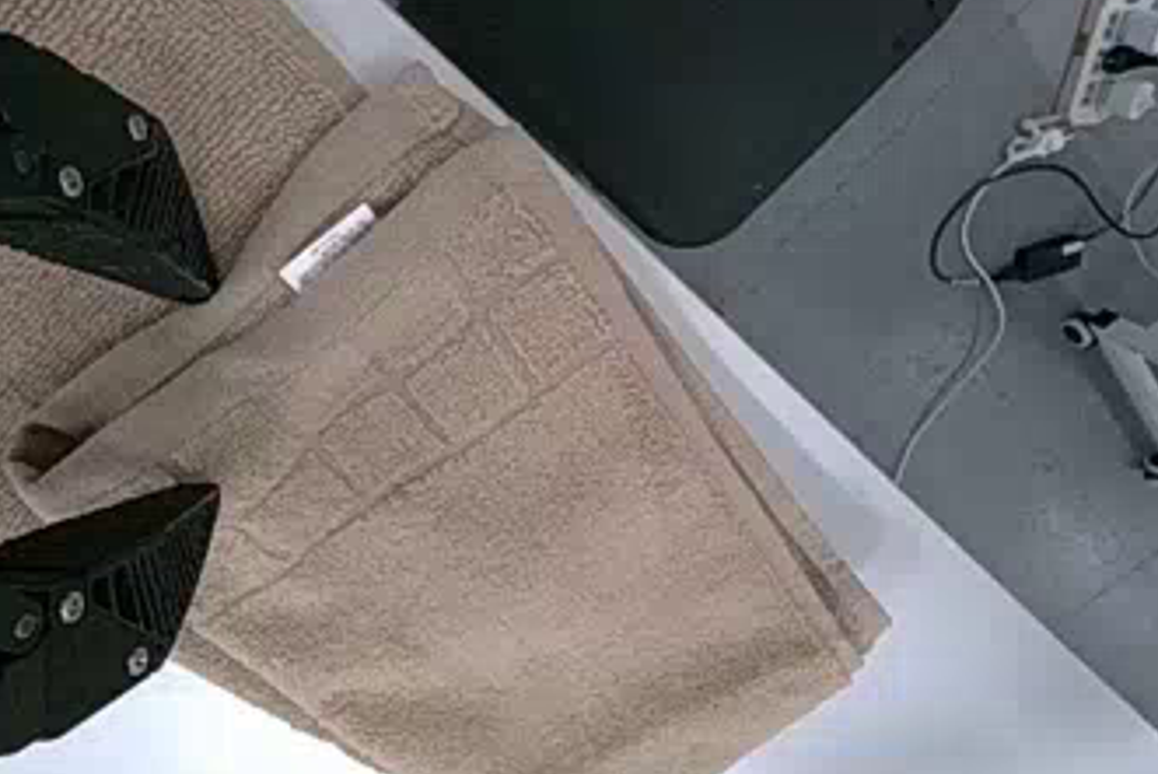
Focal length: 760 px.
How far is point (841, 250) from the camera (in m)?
1.139
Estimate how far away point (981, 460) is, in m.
1.371
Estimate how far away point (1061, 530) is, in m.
1.489
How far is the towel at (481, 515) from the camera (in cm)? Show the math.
Real size ≈ 17.0 cm
Edges: (259, 681), (683, 365)
Size in pixels = √((683 − 259)² + (681 − 365)²) = 529 px
Depth = focal length × real size / size in pixels = 760 × 17.0 / 529 = 24.4 cm
